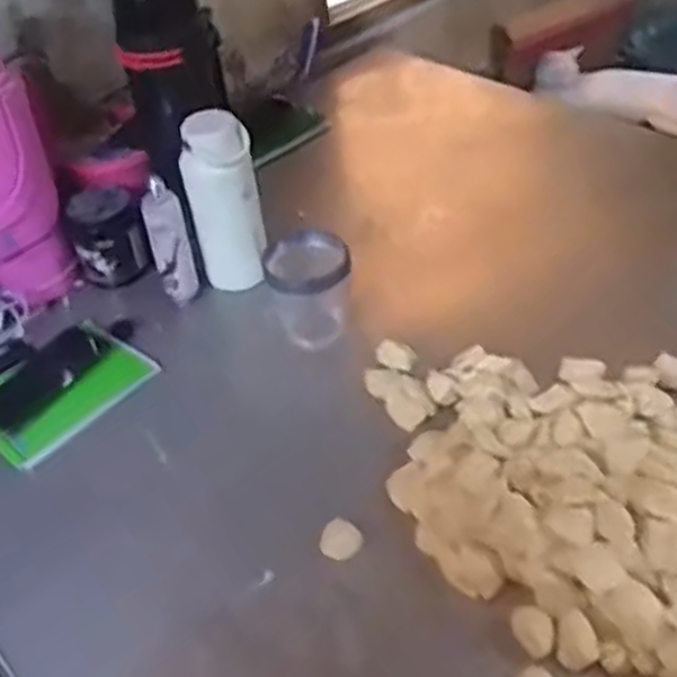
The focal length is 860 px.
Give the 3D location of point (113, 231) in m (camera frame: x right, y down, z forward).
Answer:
(-0.321, -0.153, 1.202)

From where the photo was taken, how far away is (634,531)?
772 mm

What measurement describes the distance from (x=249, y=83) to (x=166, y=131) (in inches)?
16.61

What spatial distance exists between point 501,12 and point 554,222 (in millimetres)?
951

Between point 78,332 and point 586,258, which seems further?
point 586,258

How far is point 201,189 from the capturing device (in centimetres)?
107.5

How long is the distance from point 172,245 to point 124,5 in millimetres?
321

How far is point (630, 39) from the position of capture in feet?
8.658

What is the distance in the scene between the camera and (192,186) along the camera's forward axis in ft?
3.549

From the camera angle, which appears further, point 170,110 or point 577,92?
point 577,92

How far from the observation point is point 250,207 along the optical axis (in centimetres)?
109.1

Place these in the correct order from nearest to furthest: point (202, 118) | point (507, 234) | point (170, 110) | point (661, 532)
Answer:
point (661, 532)
point (202, 118)
point (170, 110)
point (507, 234)

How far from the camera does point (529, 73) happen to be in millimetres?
2198

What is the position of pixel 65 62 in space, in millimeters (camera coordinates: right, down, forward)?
(-408, -414, 1240)

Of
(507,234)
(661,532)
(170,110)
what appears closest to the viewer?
(661,532)

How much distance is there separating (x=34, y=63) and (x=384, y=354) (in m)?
0.677

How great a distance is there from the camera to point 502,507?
800mm

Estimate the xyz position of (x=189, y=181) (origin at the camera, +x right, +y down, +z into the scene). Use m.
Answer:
(-0.191, -0.202, 1.084)

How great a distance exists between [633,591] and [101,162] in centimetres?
90.7

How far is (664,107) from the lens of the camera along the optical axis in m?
1.996

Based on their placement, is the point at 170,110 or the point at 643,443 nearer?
the point at 643,443

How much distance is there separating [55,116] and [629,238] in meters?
0.889

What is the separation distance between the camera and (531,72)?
2194 mm
